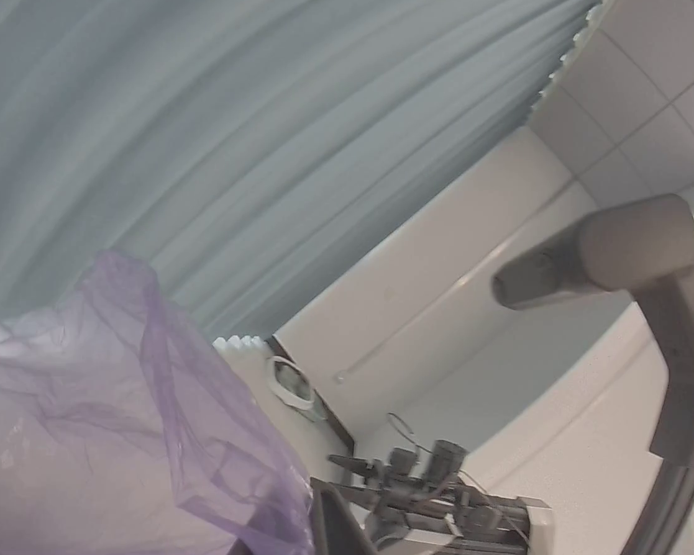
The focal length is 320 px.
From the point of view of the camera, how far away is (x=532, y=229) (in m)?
2.271

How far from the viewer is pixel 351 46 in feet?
2.031

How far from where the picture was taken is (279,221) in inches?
41.17

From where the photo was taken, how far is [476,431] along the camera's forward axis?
133.7 cm

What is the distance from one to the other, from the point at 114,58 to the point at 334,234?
123.9 centimetres

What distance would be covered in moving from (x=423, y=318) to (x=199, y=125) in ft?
6.623

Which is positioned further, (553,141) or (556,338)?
(553,141)

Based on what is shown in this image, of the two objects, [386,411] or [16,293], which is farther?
[386,411]

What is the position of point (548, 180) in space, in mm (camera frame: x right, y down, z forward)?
(1557, -767, 2295)

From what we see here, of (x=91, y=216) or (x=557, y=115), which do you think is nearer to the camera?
(x=91, y=216)

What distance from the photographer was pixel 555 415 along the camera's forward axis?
1.199 metres

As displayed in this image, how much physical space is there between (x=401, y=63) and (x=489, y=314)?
6.243ft

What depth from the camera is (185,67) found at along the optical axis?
1.522 feet

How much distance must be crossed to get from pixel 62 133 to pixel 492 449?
5.303 ft

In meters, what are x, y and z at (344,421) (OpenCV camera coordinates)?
(0.002, 1.039, 2.203)

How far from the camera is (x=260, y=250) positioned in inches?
44.24

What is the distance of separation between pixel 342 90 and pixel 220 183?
14.19 inches

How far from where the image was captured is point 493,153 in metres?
2.335

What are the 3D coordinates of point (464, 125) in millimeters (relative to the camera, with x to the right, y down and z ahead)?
(567, -726, 1464)

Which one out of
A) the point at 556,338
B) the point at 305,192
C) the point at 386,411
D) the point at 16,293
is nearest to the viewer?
the point at 16,293

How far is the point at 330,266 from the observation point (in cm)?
193.8

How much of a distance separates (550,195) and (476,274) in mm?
878

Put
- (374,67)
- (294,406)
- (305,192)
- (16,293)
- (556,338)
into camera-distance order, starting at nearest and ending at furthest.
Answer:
(16,293) < (374,67) < (305,192) < (556,338) < (294,406)
